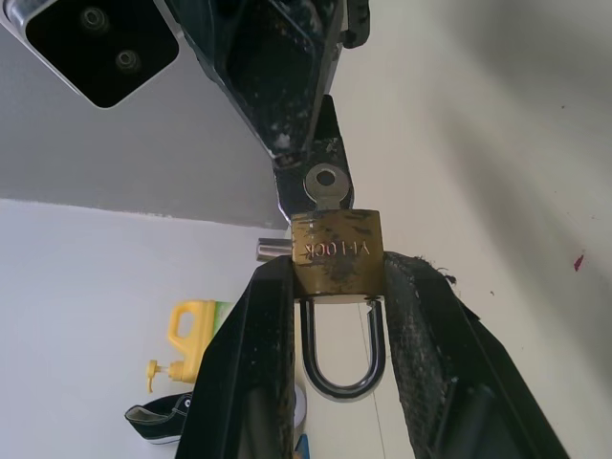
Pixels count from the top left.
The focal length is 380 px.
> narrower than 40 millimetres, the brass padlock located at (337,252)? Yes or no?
yes
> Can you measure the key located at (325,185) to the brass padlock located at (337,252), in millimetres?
27 millimetres
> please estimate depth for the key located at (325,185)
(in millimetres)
114 millimetres
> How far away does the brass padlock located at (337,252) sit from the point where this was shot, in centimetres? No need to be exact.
10 centimetres
